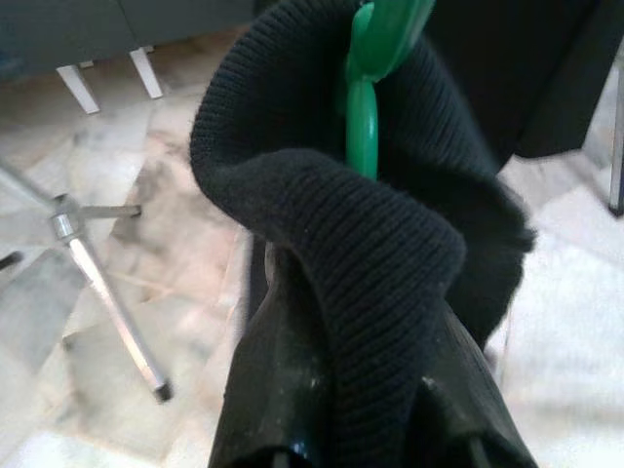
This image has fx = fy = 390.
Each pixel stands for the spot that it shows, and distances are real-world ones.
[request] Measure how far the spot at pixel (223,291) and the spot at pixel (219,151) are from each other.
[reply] 78 cm.
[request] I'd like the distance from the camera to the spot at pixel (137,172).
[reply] 102 cm.
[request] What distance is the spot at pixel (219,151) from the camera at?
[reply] 8 cm.
